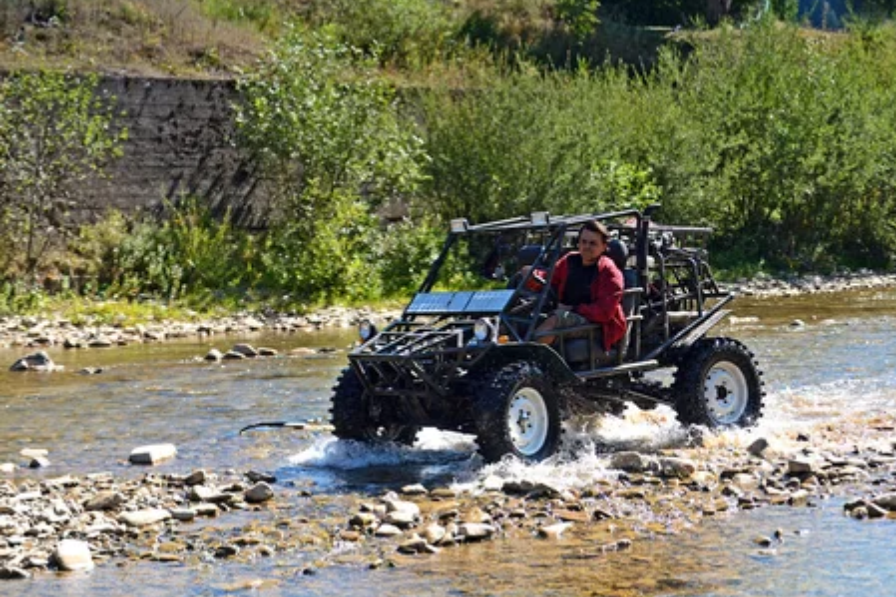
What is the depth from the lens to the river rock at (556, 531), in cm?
1160.2
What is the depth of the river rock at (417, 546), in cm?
1122.7
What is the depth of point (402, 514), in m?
11.98
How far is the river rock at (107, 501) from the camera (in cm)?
1257.8
